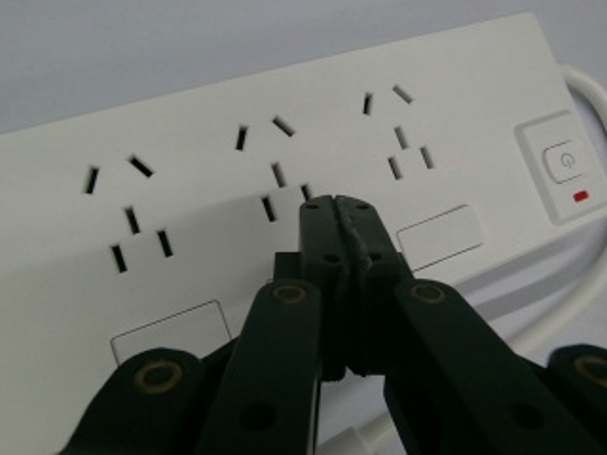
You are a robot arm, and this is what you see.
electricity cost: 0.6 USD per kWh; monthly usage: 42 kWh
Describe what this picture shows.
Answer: A black gripper with its jaws together is held over a white power strip with several sockets, a power button and a small red mark, all on a pale surface.
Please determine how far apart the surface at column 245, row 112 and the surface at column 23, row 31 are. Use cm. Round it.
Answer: Roughly 9 cm
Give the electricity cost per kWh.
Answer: The electricity cost is 0.6 USD per kWh.
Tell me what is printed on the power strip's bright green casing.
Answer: The power strip's casing is white, not green, and the only marking plain to see is a power symbol on its button.
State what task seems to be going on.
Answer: The gripper seems to be reaching toward the power strip, perhaps to press its switch or handle it, though the exact goal isn't clear.
